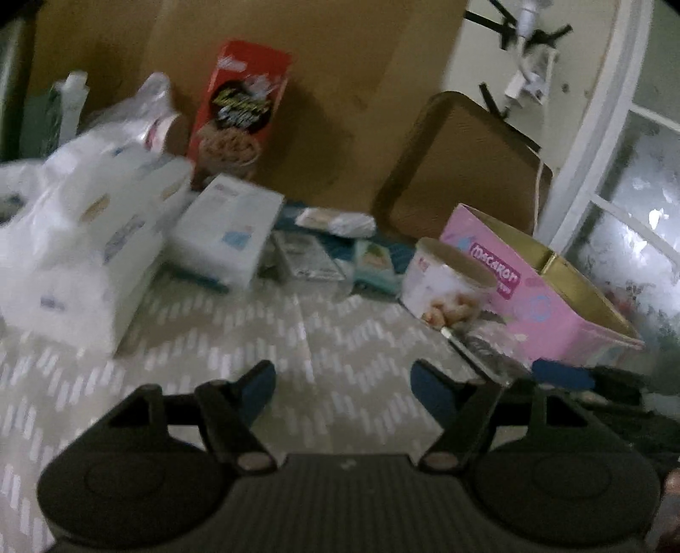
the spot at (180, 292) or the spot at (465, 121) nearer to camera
The spot at (180, 292), it seems.

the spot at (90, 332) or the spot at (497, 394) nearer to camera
The spot at (497, 394), it seems.

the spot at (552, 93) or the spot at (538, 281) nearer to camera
The spot at (538, 281), it seems.

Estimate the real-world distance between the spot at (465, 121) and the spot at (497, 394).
That's roughly 49.5 centimetres.

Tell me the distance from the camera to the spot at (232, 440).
I'd estimate 6.4 centimetres.

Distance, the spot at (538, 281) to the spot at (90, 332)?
Around 37.0 centimetres.

